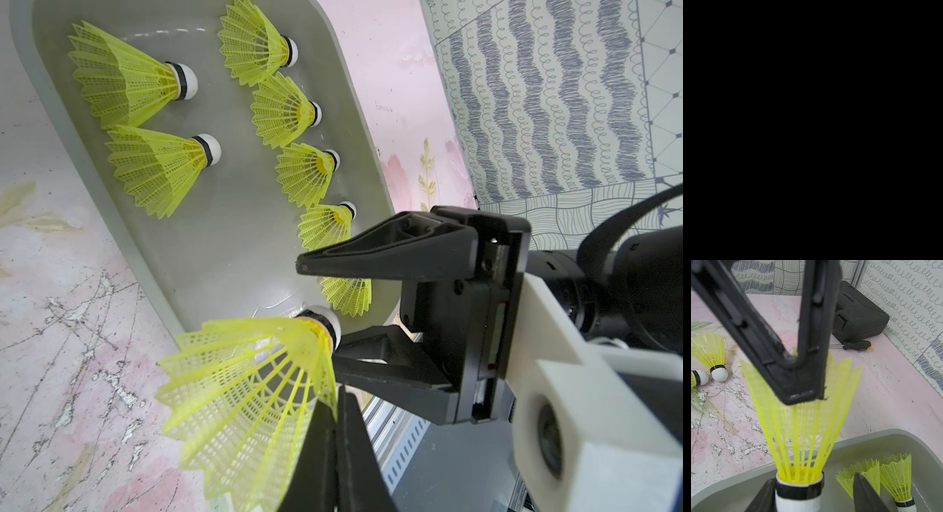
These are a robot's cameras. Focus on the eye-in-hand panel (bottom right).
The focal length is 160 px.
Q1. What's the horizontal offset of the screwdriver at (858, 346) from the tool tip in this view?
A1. Right 12.0 centimeters

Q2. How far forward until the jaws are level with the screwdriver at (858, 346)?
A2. 40.1 centimeters

